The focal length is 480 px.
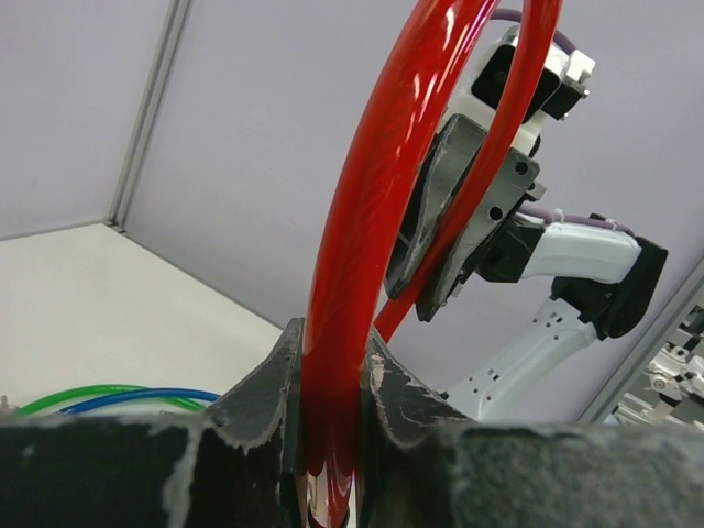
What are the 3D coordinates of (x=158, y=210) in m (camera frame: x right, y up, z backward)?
(-0.415, 0.114, -1.005)

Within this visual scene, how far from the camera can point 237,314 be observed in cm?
87.0

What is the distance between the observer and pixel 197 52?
904 mm

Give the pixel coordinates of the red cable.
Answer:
(383,186)

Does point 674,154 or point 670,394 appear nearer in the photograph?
point 674,154

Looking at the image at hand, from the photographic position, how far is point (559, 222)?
479 millimetres

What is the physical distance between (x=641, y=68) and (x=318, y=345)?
83.1 cm

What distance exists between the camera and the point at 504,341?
0.870m

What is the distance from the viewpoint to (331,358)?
0.311 feet

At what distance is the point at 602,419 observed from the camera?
84.3cm

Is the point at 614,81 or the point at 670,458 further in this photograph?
the point at 614,81

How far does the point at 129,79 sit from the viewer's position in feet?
2.890

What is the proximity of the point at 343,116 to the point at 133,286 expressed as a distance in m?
0.473

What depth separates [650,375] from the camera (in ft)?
4.142

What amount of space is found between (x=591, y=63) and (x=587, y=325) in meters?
0.367

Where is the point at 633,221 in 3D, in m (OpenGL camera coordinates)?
(0.452, 0.068, -0.774)

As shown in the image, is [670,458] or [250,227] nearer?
[670,458]

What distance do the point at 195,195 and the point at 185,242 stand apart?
0.349 feet
